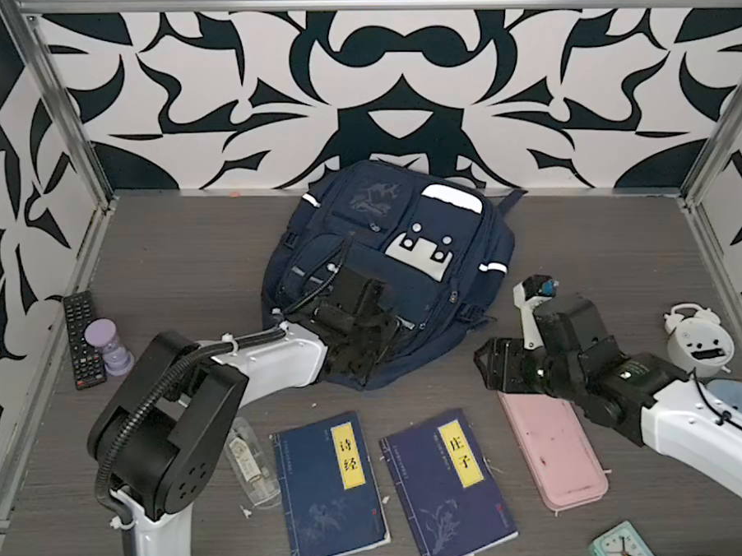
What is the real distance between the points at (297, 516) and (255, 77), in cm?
72.0
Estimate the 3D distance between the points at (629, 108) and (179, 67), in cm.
80.9
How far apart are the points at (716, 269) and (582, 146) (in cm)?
34.5
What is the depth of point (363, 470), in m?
0.876
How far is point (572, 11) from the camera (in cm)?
100.4
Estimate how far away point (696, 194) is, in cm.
126.8
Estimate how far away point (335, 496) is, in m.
0.856
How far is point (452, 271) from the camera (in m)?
1.050
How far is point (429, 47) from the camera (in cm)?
105.6
